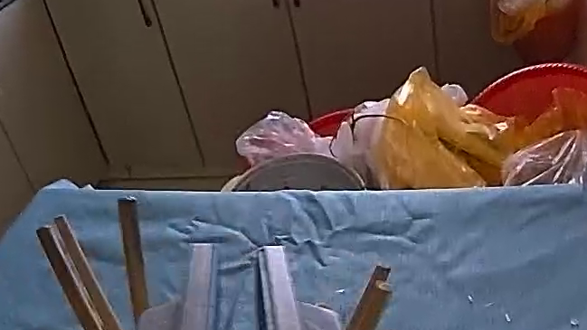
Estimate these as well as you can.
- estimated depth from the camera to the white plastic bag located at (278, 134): 90.8 centimeters
